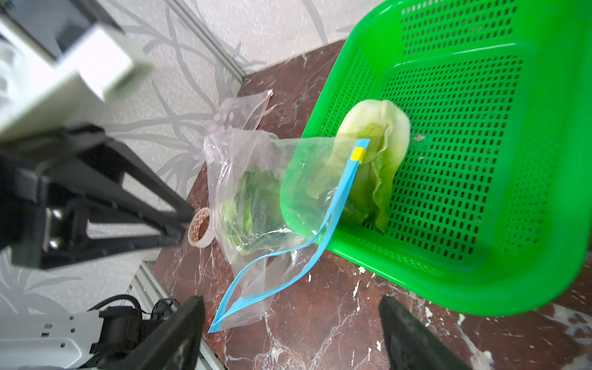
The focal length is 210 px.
the green basket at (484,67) alignment move from the tool axis = 28 centimetres right, 10 centimetres up
fingertip approach offset of the blue zip strip at (346,181) = 13 centimetres
lateral correction for the blue zip strip at (346,181) = right
the green basket depth along approach from fingertips = 28 centimetres
